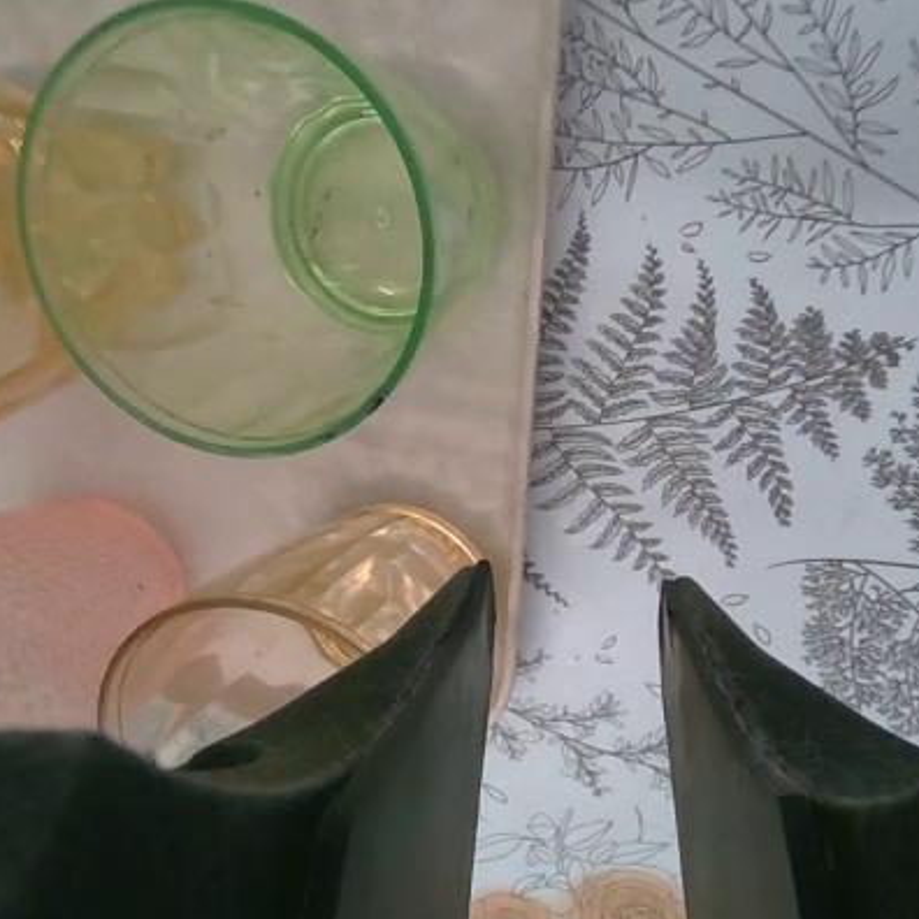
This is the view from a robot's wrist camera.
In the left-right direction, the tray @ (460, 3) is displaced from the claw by 2.7 cm to the left.
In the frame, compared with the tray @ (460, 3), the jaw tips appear lower.
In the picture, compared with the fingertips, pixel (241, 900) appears lower.
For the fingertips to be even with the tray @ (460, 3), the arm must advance 13.0 cm.
